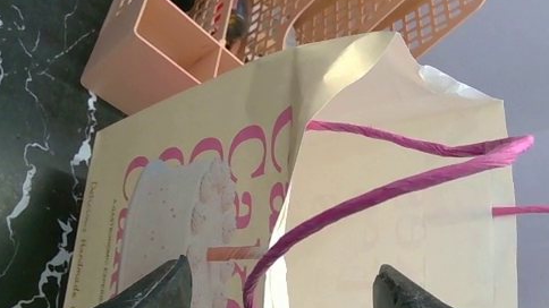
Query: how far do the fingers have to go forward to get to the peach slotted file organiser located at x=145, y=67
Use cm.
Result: 28.1 centimetres
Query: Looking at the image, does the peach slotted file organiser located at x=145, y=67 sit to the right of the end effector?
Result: no
